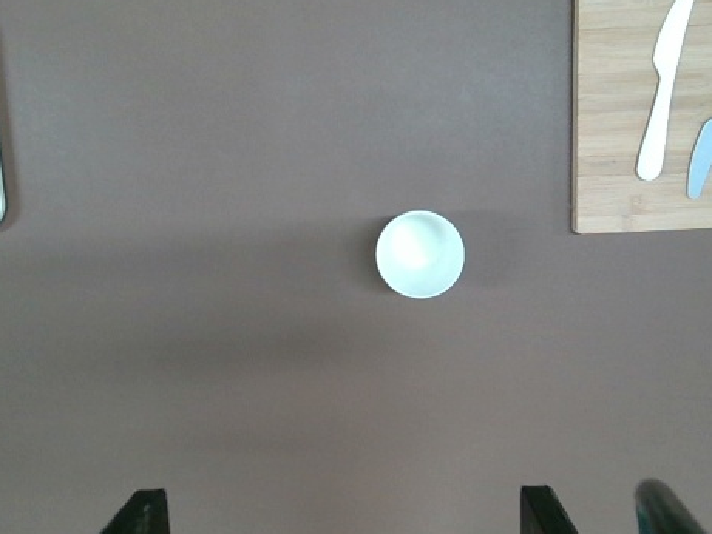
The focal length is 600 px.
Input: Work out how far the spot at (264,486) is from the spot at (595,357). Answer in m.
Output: 0.376
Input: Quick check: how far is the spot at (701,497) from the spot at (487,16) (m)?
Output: 0.546
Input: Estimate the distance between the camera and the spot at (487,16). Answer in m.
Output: 0.550
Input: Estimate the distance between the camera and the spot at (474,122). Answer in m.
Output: 0.568
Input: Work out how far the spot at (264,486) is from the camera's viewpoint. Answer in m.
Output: 0.647
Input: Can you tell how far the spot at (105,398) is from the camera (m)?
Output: 0.642
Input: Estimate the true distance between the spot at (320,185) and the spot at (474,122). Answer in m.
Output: 0.160
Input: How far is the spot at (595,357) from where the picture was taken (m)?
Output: 0.598
